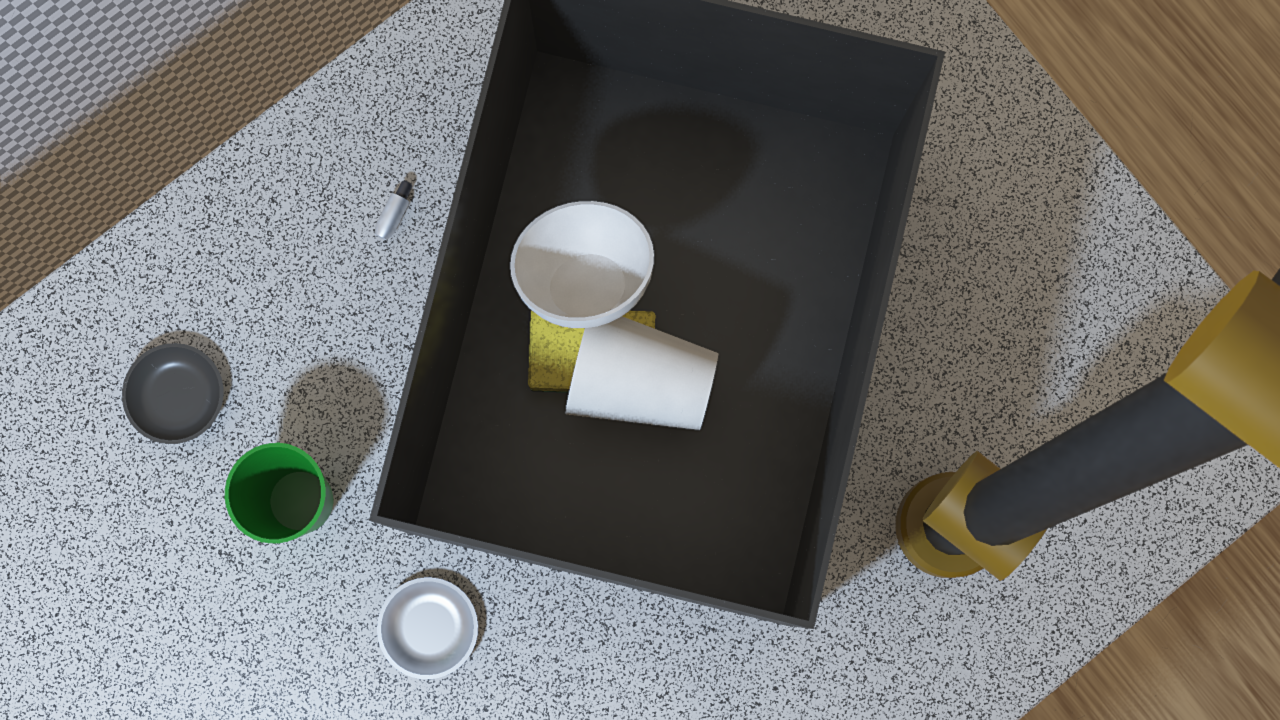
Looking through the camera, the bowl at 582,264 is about 1.38 m away.
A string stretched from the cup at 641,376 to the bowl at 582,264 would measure 0.10 m.
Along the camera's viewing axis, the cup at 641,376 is 1.35 m out.
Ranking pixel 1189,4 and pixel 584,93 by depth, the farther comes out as pixel 1189,4.
